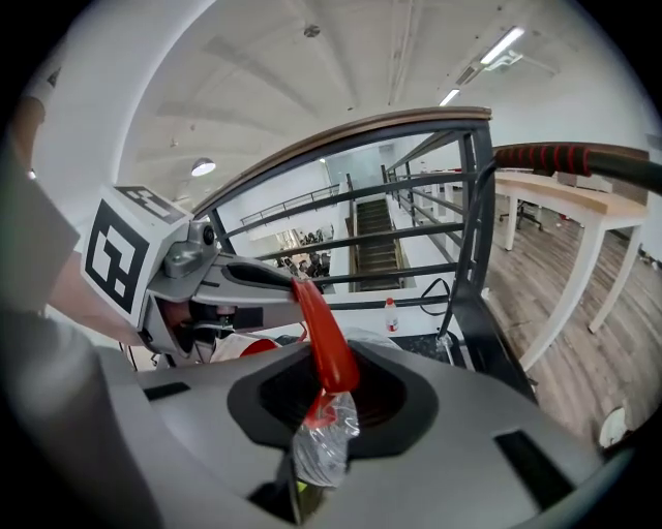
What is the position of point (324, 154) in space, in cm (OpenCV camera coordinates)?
(-3.5, -39.6, 48.7)

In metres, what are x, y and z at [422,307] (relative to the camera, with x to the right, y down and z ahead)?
(0.510, 0.242, 0.814)

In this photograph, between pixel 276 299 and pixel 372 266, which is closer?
pixel 276 299

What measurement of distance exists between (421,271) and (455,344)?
1.127ft

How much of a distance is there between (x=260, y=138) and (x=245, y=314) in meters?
6.888

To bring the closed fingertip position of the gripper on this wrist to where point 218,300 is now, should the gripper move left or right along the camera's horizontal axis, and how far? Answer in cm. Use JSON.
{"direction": "left", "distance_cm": 7.3}

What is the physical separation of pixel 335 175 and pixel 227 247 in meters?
6.711

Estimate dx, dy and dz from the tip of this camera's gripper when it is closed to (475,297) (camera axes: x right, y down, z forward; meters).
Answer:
(0.347, 0.023, 0.190)

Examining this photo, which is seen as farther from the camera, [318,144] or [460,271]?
[318,144]

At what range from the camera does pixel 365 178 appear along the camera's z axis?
6.039 metres

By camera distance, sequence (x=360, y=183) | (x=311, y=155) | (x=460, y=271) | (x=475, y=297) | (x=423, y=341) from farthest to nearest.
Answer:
(x=360, y=183) > (x=423, y=341) > (x=311, y=155) > (x=460, y=271) > (x=475, y=297)

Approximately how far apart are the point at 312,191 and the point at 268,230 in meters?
3.128

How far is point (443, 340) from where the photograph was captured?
0.506 m

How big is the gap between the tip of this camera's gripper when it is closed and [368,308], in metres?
0.752

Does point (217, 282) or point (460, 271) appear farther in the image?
point (460, 271)

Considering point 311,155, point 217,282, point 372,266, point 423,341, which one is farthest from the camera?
point 372,266

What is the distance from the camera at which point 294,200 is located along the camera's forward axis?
6964 millimetres

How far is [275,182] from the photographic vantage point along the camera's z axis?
259.37 inches

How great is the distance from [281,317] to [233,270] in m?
0.069

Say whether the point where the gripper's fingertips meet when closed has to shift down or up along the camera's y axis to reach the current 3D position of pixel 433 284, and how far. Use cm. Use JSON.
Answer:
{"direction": "down", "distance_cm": 7.3}

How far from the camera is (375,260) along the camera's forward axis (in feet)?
16.547

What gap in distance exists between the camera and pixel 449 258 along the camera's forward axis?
881 millimetres

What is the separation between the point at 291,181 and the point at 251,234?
3.642m

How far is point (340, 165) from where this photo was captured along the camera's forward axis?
20.006 feet

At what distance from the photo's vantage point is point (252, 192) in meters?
6.935

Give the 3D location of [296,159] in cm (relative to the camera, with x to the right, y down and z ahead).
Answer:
(-13.9, -39.3, 50.6)

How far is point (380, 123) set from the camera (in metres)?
0.381
